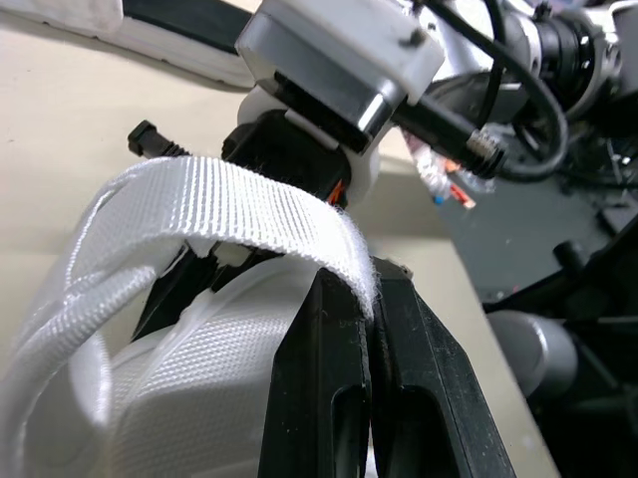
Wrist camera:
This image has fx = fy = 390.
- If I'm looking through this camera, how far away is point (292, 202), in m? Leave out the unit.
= 0.072
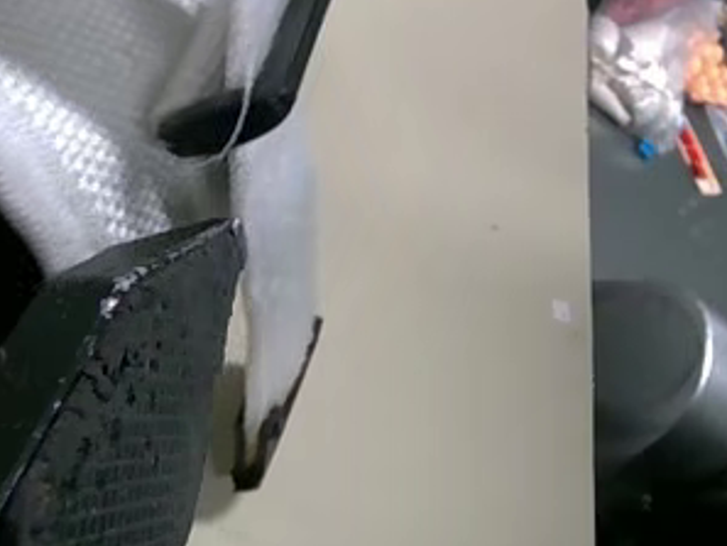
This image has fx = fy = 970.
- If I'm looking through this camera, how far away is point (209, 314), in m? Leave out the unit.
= 0.096
